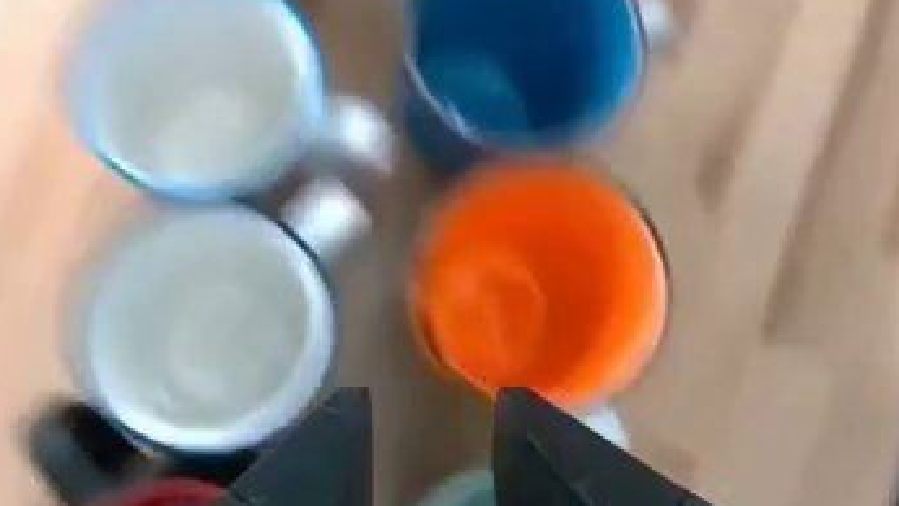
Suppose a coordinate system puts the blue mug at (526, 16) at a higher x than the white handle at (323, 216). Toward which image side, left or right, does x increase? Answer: right
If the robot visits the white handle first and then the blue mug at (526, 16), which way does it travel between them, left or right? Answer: right
